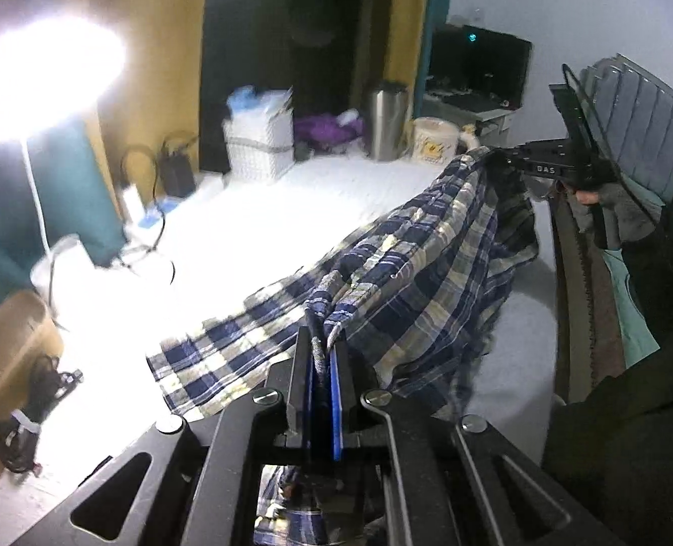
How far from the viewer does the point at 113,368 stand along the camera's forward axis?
25.6 centimetres

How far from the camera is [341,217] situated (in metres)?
0.463

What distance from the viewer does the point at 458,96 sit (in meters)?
1.263

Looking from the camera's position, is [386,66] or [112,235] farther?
[386,66]

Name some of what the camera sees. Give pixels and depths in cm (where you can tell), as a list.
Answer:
- white table (303, 198): 49.9 cm
- bright lamp (21, 77)
- bed headboard (655, 137)
- pant leg (202, 358): 27.4 cm

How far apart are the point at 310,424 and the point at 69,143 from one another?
0.354m

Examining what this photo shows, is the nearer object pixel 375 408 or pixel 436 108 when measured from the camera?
pixel 375 408

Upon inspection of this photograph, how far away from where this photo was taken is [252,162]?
507 mm

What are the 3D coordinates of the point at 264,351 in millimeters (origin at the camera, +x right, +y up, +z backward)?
(-69, -77, -285)

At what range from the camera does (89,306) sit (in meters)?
0.296

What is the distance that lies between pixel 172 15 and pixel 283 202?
353 millimetres

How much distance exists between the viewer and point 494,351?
30.3cm

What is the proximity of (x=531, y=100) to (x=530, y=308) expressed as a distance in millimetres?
1965

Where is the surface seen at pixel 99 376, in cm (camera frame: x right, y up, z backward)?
(-25.0, -11.6, -24.4)

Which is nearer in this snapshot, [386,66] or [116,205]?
[116,205]

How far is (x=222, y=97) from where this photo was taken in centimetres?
45.4

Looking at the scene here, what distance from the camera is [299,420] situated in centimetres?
7.9

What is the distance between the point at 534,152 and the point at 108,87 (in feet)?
1.805
